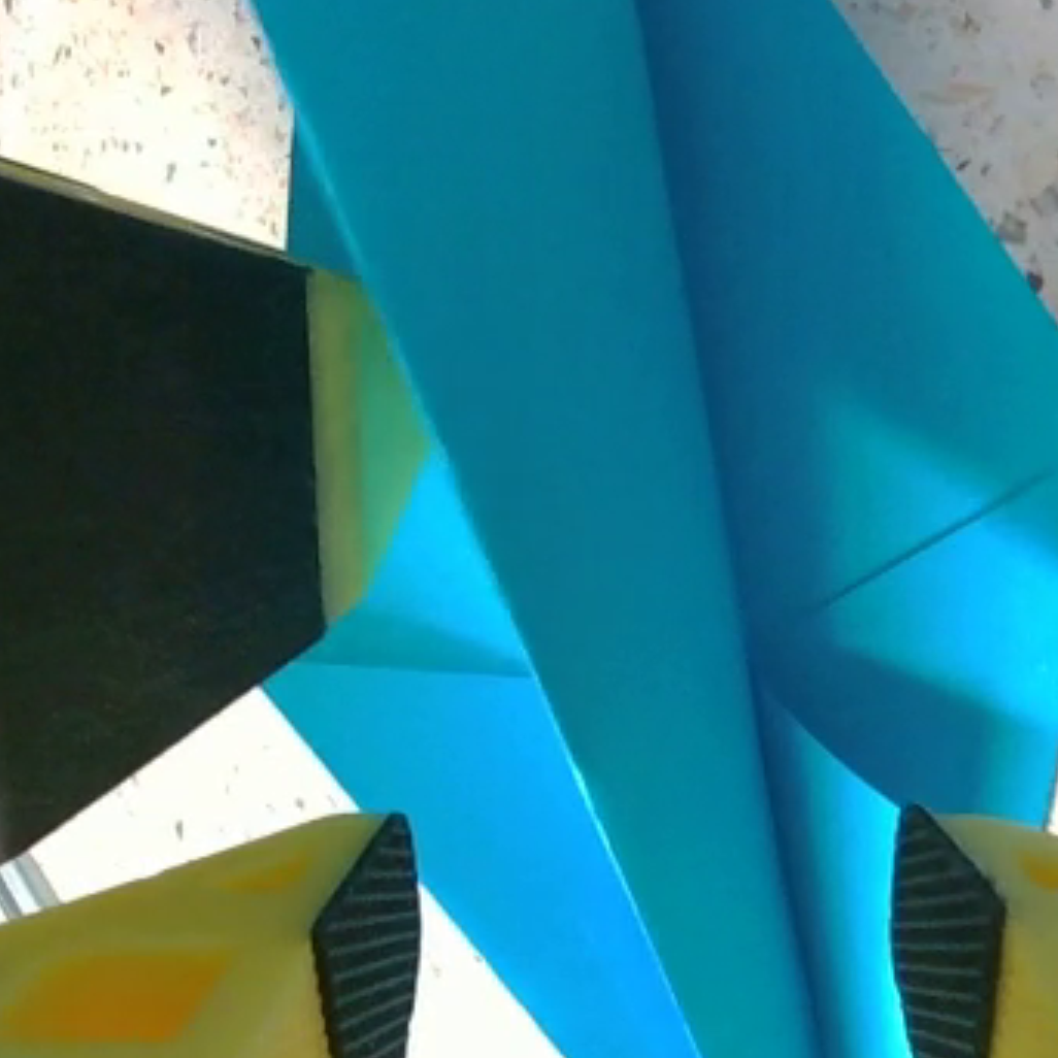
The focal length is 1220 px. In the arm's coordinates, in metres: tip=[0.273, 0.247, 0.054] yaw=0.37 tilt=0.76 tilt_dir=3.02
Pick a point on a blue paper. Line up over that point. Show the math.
Blue paper: at (734, 583)
Where the gripper would land: (939, 702)
Gap right in the image ~ -0.024 m
Gap up in the image ~ 0.011 m
Image right, in the arm's axes = (cos(yaw), sin(yaw)) = (cos(0.37), sin(0.37)) = (0.932, 0.362)
Image up, in the arm's axes = (-sin(yaw), cos(yaw)) = (-0.362, 0.932)
Move = gap right * image right + gap up * image up = -0.024 * (0.932, 0.362) + 0.011 * (-0.362, 0.932) = (-0.026, 0.002) m
Goal = tip + move = (0.273, 0.247) + (-0.026, 0.002) = (0.247, 0.249) m
Length of the move = sqrt((-0.026)**2 + 0.002**2) = 0.026 m
Lined up already (within 0.02 m)? 0.026 >= 0.02, so no
